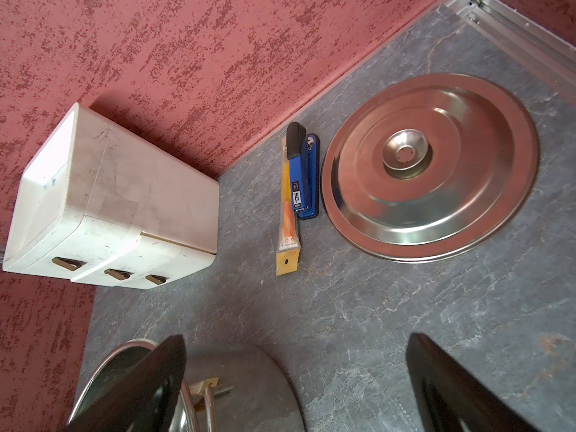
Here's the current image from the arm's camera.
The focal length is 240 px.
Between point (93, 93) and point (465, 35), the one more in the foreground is point (465, 35).
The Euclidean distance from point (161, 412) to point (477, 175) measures 13.3 inches.
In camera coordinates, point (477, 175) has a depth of 10.7 inches.
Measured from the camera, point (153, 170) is 17.6 inches away.
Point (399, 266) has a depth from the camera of 11.8 inches.
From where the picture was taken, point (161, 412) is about 3.3 inches away.
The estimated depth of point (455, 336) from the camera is 9.9 inches.
